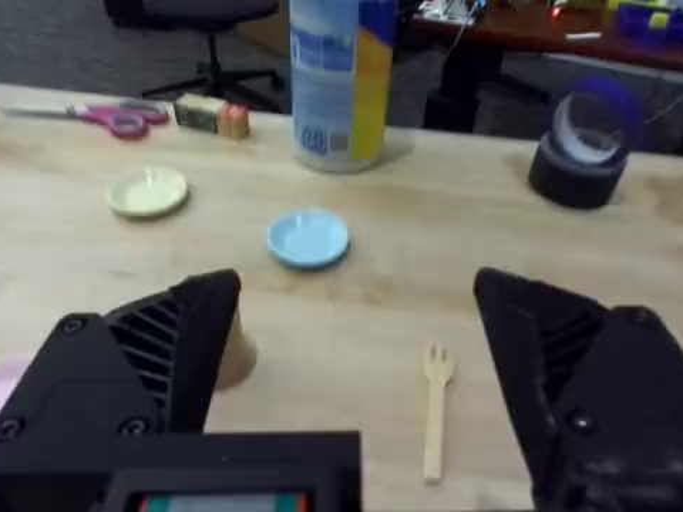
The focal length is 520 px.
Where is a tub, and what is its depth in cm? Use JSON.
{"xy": [342, 78], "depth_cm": 51.1}
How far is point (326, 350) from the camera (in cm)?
41.7
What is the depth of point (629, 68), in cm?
287.6
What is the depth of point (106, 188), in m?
0.552
